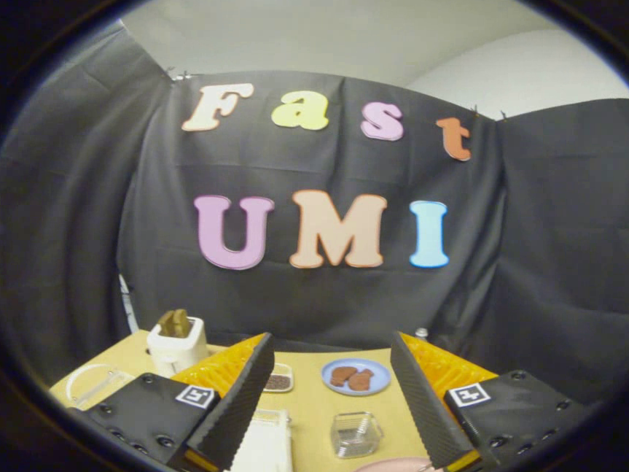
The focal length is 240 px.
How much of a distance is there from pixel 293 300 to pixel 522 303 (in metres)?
1.078

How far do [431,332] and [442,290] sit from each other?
24.8cm

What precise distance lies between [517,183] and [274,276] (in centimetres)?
136.3

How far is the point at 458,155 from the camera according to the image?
3.591ft

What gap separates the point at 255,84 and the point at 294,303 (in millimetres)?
1275

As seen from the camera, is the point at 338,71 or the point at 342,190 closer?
the point at 342,190

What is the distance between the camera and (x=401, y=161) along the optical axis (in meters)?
1.057

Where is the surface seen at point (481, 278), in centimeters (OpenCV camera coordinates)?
(87.1, 25.0, 101.6)

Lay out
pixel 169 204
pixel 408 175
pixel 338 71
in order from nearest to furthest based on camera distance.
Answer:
pixel 169 204 → pixel 408 175 → pixel 338 71

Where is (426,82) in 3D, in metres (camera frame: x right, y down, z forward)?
(1.179, -1.995, 1.902)

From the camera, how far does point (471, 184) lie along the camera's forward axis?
3.556ft

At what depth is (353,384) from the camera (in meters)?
0.547

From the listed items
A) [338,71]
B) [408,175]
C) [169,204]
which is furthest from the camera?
[338,71]

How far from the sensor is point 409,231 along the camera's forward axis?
3.369 feet

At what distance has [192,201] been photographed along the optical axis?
0.929 m

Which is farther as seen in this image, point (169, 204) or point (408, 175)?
point (408, 175)

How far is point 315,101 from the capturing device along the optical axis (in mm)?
1029

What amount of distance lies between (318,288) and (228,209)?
0.531 meters

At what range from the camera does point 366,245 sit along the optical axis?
3.284 feet

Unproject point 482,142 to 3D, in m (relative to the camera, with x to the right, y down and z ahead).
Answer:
(1.007, -0.676, 1.089)

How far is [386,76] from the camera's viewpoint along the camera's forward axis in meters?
2.017

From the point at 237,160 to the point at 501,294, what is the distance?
147.8cm
